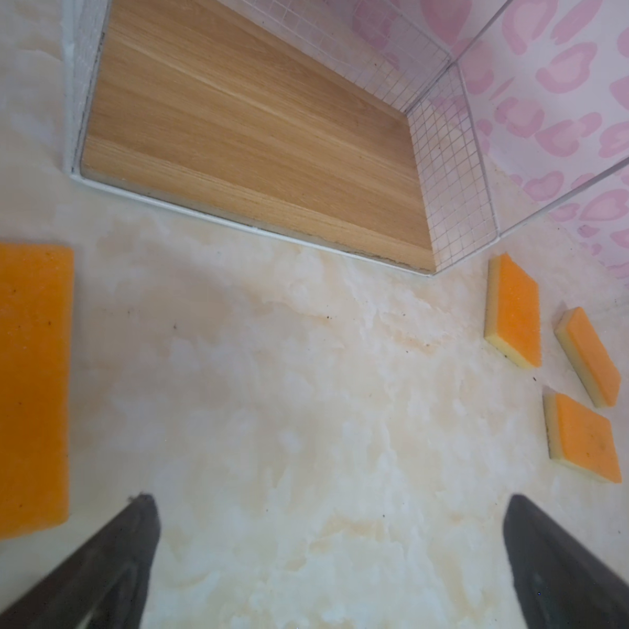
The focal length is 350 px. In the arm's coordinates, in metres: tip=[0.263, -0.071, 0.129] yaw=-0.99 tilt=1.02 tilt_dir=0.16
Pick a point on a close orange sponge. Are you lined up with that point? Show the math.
Close orange sponge: pixel (580, 435)
Spot straight below the gripper: (196, 503)
Error right in the picture ≈ 0.400 m
Error up in the picture ≈ 0.052 m
Picture right, in the arm's axes = (cos(yaw), sin(yaw)) = (cos(-0.99), sin(-0.99)) = (0.549, -0.836)
Picture up, in the arm's axes = (-sin(yaw), cos(yaw)) = (0.836, 0.549)
Move = error right × picture right + error up × picture up = 0.400 × (0.549, -0.836) + 0.052 × (0.836, 0.549) = (0.263, -0.306) m
Target = tip + move = (0.263, -0.071) + (0.263, -0.306) = (0.526, -0.377) m
Length of the move = √(0.263² + (-0.306)²) = 0.403 m
Lined up (within 0.02 m)? 0.403 ≥ 0.02, so no
